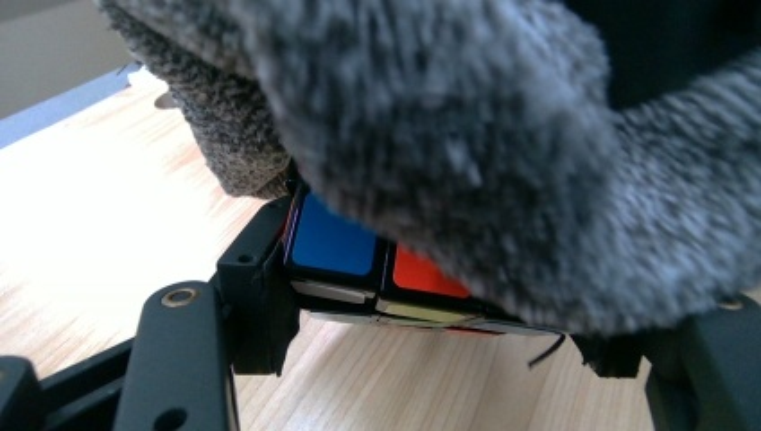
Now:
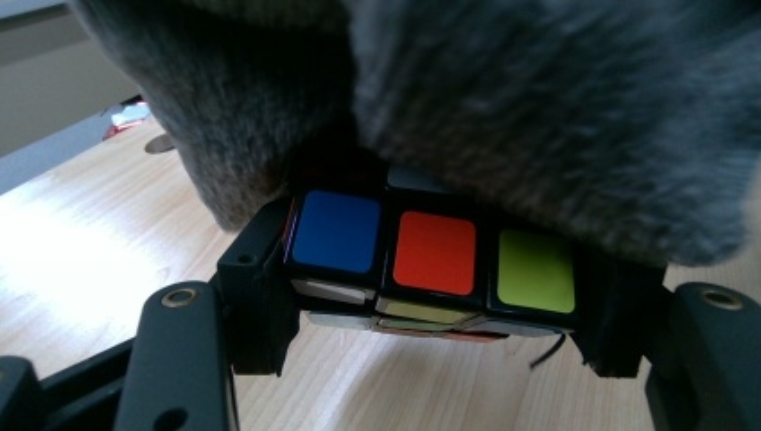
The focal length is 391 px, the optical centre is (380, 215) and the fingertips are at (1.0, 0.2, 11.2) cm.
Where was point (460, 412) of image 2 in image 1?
[475, 393]
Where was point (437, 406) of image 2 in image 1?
[449, 388]
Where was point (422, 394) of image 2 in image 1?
[435, 373]
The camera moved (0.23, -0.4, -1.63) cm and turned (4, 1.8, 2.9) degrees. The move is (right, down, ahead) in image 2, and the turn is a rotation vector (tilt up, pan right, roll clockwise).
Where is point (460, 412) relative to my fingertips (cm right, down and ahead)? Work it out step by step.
Match in image 1: (475, 393)
Lens distortion: small
Without the rotation = (475, 393) rotated by (-4, -1.8, -2.9) degrees = (475, 421)
Parallax in x = 475 - 460 = 15 px
Pixels from centre = 475 - 380 = 95 px
Depth = (focal length · move right - pixels from centre · move ahead) / parallax = (391 · 0.23 - 95 · (-1.63)) / 15 = (89.93 - (-154.85)) / 15 = 244.78 / 15 = 16.3 cm
Right of the camera = (x - centre x) · depth / focal length = (460 - 380) · 16.3 / 391 = 3.3 cm
Down from the camera = (y - centre y) · depth / focal length = (412 - 215) · 16.3 / 391 = 8.2 cm
Offset = (right, down, depth) - fingertips = (3.3, 8.2, 16.3) - (1.0, 0.2, 11.2) = (2.3, 8.0, 5.1) cm
Is that point where the fingertips would close? no
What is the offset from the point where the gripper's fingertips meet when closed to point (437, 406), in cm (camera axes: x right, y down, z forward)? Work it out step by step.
Match in image 1: (449, 388)
Lens distortion: small
Without the rotation = (449, 388) rotated by (-4, -1.8, -2.9) degrees = (448, 417)
Parallax in x = 448 - 437 = 11 px
Pixels from centre = 448 - 380 = 68 px
Depth = (focal length · move right - pixels from centre · move ahead) / parallax = (391 · 0.23 - 68 · (-1.63)) / 11 = (89.93 - (-110.84)) / 11 = 200.77 / 11 = 18.3 cm
Right of the camera = (x - centre x) · depth / focal length = (437 - 380) · 18.3 / 391 = 2.7 cm
Down from the camera = (y - centre y) · depth / focal length = (406 - 215) · 18.3 / 391 = 8.9 cm
Offset = (right, down, depth) - fingertips = (2.7, 8.9, 18.3) - (1.0, 0.2, 11.2) = (1.7, 8.7, 7.1) cm
Is that point where the fingertips would close? no
